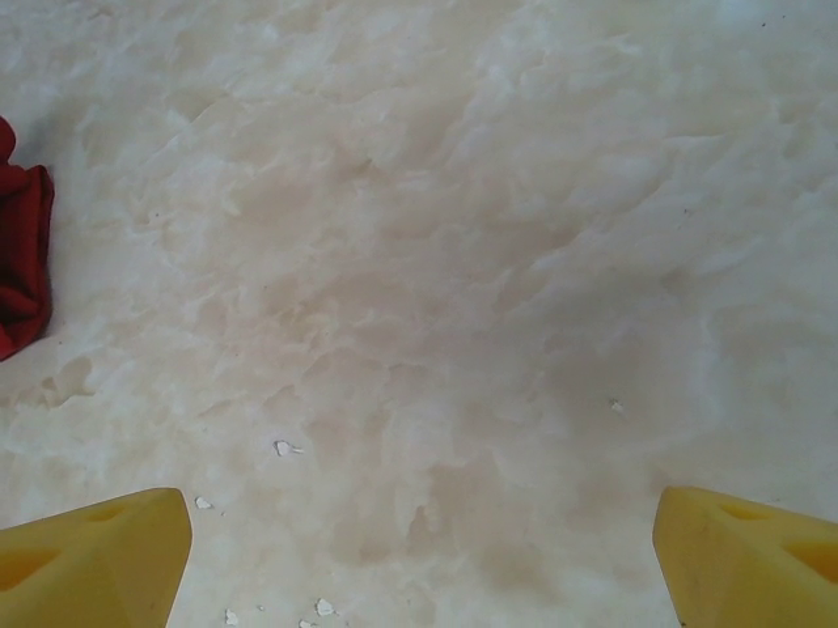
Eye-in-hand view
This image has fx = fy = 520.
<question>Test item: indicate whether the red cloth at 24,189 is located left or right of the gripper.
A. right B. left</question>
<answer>B</answer>
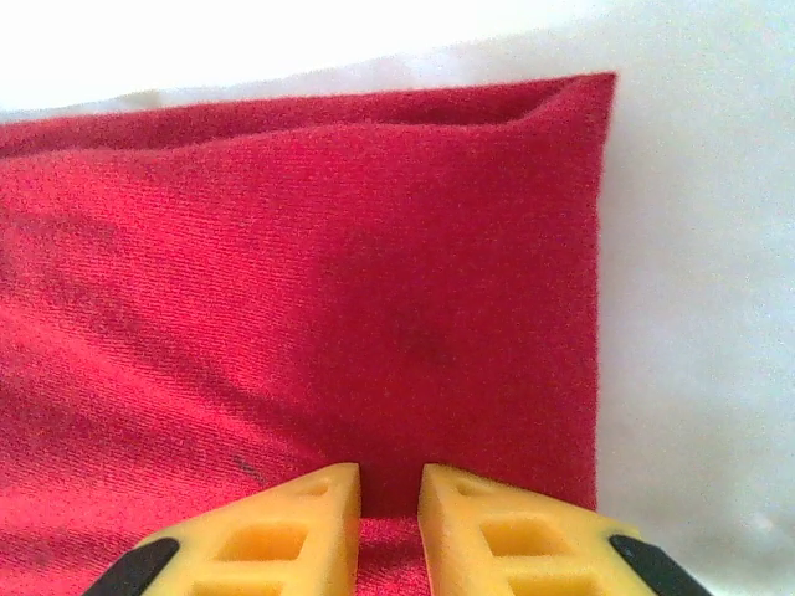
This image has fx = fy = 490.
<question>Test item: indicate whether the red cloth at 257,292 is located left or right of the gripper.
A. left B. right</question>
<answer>A</answer>
